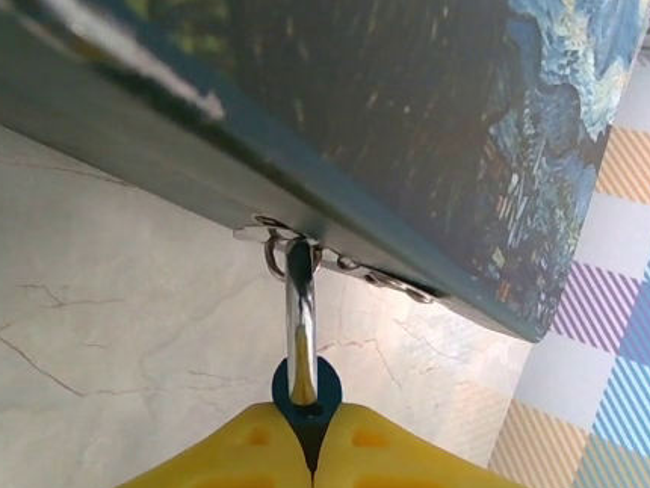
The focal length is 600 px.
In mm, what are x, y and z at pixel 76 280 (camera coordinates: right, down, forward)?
(-54, 8, 127)

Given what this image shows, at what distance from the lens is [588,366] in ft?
2.187

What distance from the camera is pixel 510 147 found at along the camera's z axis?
10.2 centimetres

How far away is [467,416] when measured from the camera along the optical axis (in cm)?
47.2

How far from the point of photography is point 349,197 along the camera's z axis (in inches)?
2.70

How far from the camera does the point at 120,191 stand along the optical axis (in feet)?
0.424

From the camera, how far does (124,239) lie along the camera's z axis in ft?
0.442

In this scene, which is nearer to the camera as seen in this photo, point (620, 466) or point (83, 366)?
point (83, 366)

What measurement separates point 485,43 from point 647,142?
28.78 inches

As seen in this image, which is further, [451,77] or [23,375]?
[23,375]

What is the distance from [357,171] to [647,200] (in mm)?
728

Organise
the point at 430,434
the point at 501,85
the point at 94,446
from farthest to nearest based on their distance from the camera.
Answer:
the point at 430,434, the point at 94,446, the point at 501,85

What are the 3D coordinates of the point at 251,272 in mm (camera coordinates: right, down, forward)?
(-22, 9, 179)

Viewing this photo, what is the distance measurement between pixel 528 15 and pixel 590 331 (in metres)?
0.655

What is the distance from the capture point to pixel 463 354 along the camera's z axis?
412 millimetres

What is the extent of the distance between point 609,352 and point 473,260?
25.21 inches

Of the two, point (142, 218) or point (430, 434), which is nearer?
point (142, 218)

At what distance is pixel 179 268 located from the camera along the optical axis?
0.501ft

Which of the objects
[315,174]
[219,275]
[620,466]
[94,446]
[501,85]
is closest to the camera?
[315,174]

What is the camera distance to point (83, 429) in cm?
14.2

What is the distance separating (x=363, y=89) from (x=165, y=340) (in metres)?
0.112

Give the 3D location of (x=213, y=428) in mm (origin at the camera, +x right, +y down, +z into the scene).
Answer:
(-35, 58, 187)
